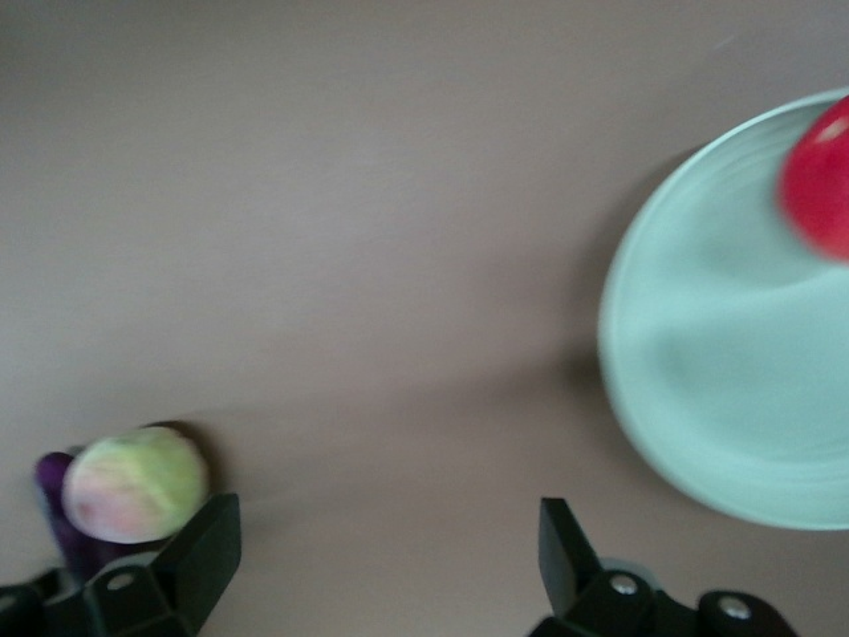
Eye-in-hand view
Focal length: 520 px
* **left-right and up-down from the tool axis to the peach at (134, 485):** left by 16.6 cm, then down by 5.7 cm
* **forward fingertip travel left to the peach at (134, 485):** 14.2 cm
